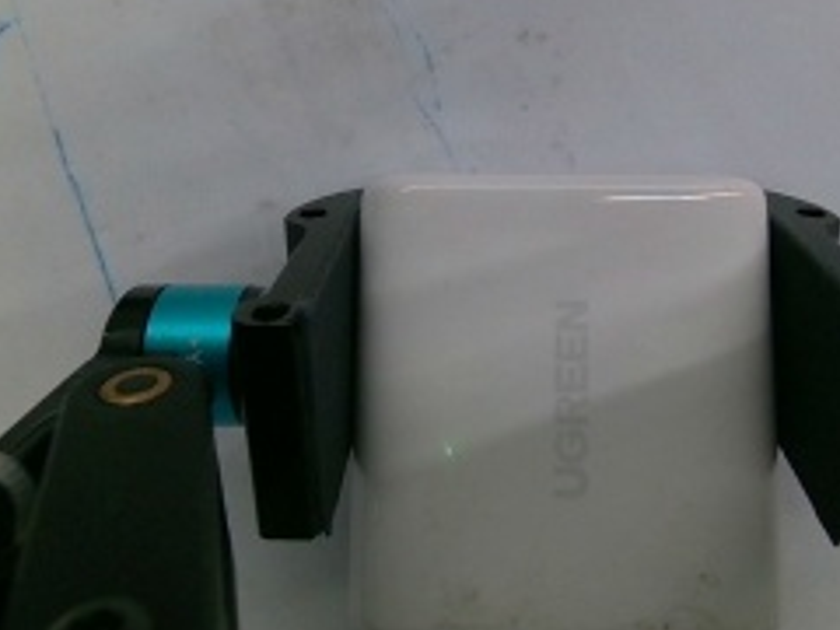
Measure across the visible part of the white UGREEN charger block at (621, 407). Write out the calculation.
Physical size ≈ 4.5 cm
Edge pixels: (362, 407), (771, 407)
Size in the image = 771 - 362 = 409 px
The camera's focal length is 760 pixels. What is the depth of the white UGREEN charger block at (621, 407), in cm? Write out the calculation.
Depth = focal length * physical size / size in the image = 760 * 4.5 / 409 = 8.4 cm
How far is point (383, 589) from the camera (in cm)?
8.2
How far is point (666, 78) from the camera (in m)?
0.112
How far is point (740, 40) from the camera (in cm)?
11.3
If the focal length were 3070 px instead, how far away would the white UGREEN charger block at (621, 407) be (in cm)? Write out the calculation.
Depth = focal length * physical size / size in the image = 3070 * 4.5 / 409 = 33.8 cm
